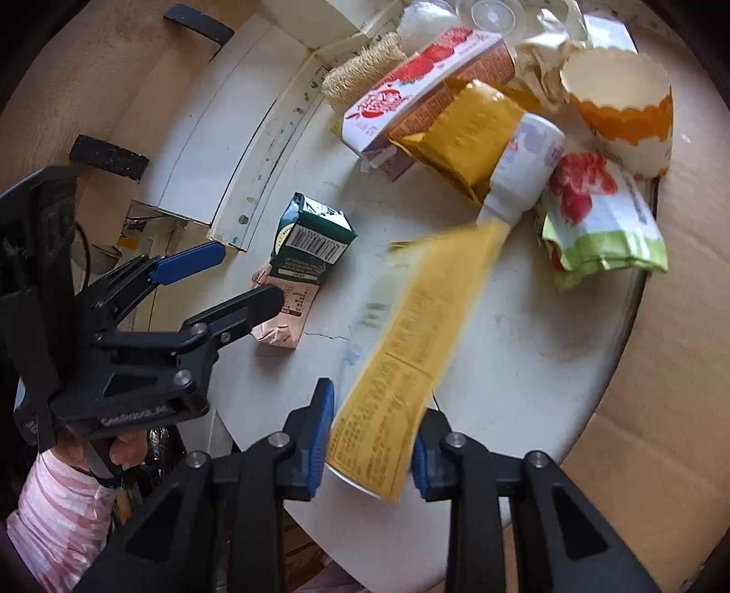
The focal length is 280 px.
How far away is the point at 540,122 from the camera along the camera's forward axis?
0.261ft

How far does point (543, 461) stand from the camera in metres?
0.062

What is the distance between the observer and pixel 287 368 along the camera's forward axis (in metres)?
0.203

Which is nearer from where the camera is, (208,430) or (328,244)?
(328,244)

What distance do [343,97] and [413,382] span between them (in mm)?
236

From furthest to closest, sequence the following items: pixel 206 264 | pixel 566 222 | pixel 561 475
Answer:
pixel 206 264
pixel 566 222
pixel 561 475

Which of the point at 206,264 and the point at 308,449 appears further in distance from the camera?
the point at 206,264

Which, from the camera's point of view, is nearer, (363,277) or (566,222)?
(566,222)

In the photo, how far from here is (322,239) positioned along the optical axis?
15.6 cm

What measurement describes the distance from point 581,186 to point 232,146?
308mm

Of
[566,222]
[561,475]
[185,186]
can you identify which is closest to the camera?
[561,475]

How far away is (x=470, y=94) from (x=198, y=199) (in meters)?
0.267

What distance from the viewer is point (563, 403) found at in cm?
9.5

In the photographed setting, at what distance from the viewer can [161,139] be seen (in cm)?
17.5

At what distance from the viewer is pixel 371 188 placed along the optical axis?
0.181m

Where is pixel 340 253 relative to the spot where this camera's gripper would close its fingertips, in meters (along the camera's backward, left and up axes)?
(-0.037, 0.017, 0.072)

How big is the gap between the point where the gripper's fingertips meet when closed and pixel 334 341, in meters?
0.057

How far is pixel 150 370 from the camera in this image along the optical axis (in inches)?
3.20

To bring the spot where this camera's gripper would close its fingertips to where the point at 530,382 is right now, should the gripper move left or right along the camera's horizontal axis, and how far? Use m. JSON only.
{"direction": "right", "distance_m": 0.072}

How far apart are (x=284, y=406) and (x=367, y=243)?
0.134 m

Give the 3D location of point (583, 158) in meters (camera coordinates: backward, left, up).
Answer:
(-0.078, -0.093, 0.066)

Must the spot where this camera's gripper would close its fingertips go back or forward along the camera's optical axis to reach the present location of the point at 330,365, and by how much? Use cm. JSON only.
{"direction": "forward", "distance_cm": 4.8}

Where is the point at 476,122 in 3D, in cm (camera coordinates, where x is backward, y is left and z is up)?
(-10.3, -5.3, 9.1)

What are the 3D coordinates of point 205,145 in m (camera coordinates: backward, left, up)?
(-0.215, 0.166, 0.173)

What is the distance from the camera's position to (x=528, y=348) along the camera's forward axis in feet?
0.359

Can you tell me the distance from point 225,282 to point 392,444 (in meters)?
0.283

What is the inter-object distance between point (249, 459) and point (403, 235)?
0.139 m
